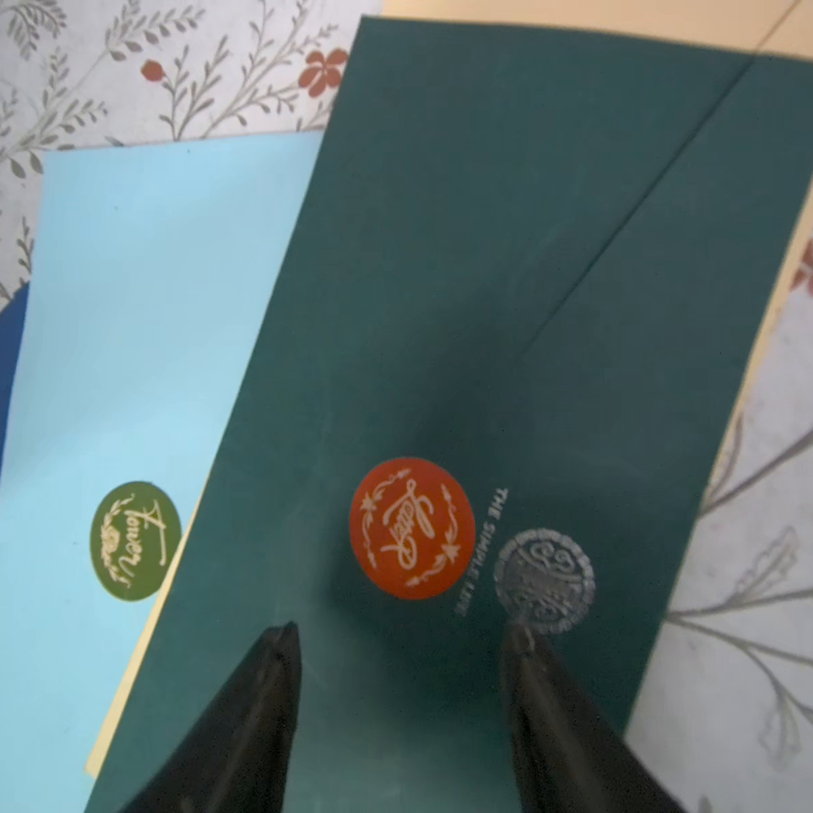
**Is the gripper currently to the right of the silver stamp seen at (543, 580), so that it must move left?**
no

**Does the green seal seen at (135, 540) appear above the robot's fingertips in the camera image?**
yes

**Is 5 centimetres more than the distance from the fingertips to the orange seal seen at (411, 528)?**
yes

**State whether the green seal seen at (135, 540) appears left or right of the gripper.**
left

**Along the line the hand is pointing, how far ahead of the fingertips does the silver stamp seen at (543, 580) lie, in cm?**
1.1 centimetres

